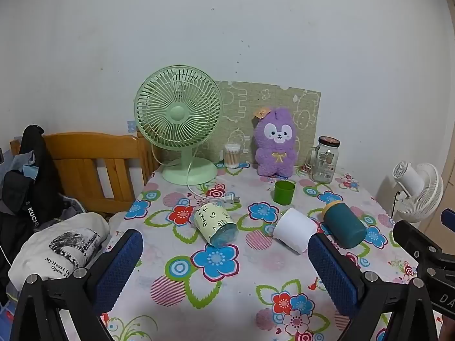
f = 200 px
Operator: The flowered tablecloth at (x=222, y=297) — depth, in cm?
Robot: 26.1
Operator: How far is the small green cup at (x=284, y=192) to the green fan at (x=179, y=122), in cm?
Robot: 30.1
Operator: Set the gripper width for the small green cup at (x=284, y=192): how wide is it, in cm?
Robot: 5.1
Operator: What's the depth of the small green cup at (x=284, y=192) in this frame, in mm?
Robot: 471
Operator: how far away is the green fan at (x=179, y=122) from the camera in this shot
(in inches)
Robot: 17.4
